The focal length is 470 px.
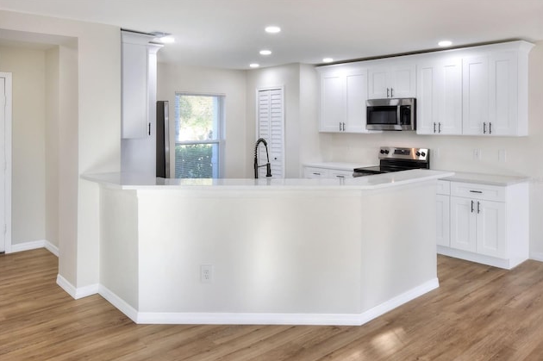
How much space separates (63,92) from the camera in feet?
13.3

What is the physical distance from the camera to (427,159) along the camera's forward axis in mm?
5620

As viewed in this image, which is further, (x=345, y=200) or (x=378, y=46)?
(x=378, y=46)

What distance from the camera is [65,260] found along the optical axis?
4.08 metres

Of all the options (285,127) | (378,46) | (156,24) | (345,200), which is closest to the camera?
(345,200)

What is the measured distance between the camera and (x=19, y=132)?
203 inches

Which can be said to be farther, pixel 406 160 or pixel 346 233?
pixel 406 160

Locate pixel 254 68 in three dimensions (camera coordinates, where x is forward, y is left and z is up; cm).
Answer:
(681, 25, 164)

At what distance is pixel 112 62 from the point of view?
3.95 metres

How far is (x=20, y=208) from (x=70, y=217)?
1.66 metres

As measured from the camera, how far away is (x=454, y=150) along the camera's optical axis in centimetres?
543

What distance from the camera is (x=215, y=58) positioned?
5.79m

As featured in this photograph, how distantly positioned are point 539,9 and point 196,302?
3.34m

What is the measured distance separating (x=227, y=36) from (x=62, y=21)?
4.85ft

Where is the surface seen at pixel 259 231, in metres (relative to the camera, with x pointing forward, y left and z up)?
(3.29, 0.08, -0.36)

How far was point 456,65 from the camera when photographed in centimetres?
510

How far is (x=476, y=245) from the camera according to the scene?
15.7ft

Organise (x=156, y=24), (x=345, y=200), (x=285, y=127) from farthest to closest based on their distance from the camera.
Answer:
(x=285, y=127), (x=156, y=24), (x=345, y=200)

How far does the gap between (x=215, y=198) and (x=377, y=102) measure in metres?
3.29

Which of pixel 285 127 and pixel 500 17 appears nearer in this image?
pixel 500 17

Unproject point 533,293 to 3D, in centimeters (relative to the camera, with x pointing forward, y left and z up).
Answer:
(396, -222, -96)

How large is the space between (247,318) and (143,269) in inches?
32.3

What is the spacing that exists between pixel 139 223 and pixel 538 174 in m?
4.03
